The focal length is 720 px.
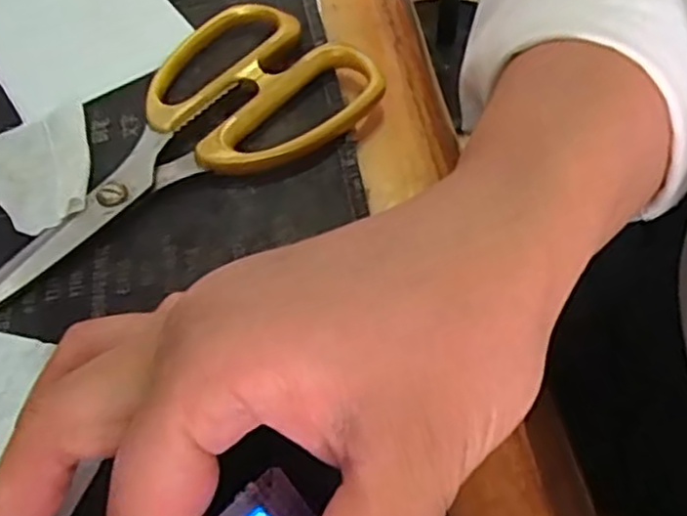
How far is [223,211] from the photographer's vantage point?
0.835 ft

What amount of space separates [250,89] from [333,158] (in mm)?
48

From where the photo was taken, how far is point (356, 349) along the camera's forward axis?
144mm

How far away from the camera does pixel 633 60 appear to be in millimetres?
212

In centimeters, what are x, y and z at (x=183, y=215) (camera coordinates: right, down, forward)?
(-5.6, -1.5, 25.3)

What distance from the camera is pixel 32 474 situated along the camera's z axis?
16.4cm

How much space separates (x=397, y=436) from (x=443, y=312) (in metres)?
0.027

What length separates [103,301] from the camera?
23.2 centimetres

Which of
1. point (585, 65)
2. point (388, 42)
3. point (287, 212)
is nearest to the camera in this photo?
point (585, 65)

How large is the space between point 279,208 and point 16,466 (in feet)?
0.406

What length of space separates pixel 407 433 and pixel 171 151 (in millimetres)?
163

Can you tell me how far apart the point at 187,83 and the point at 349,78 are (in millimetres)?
66

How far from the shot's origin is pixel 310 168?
261 millimetres

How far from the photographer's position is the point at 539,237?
0.158 metres

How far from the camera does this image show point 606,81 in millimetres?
200

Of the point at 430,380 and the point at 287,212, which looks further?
the point at 287,212

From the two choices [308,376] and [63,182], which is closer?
[308,376]

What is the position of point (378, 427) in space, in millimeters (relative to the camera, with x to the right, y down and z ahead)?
(7, 34, 144)

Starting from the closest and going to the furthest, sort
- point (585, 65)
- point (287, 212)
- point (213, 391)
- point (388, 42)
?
point (213, 391), point (585, 65), point (287, 212), point (388, 42)

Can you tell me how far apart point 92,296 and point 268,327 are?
0.115m

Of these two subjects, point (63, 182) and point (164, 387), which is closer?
point (164, 387)

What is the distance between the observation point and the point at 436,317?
0.148 meters

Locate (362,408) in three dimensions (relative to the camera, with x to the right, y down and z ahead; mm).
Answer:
(4, 30, 145)
